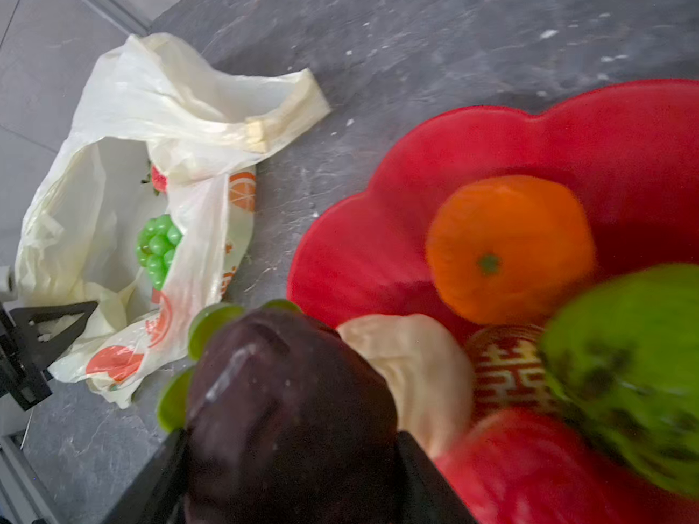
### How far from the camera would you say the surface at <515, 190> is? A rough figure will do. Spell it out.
seventeen centimetres

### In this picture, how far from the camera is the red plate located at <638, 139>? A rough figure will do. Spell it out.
seventeen centimetres

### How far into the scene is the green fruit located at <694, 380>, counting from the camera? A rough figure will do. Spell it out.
twelve centimetres

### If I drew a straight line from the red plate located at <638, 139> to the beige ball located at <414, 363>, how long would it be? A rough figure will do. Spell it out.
thirteen centimetres

